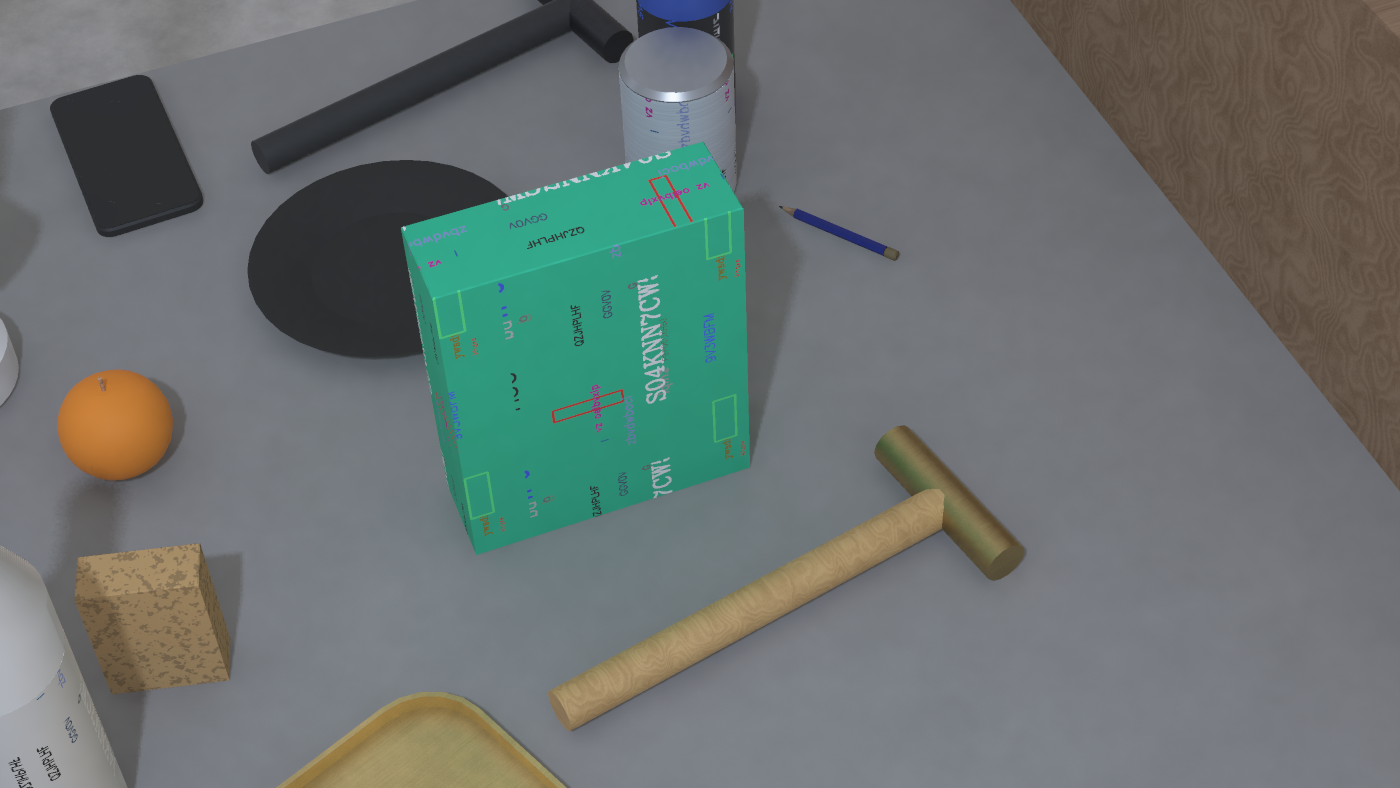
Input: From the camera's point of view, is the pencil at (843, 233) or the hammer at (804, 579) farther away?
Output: pencil
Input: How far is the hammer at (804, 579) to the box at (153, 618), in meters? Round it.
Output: 0.4
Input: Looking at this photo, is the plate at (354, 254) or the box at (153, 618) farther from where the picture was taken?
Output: plate
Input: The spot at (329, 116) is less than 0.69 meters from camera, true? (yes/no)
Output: No
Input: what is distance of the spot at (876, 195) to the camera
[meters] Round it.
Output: 1.5
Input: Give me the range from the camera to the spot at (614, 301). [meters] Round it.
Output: 1.2
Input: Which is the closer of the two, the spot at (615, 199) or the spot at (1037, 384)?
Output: spot at (615, 199)
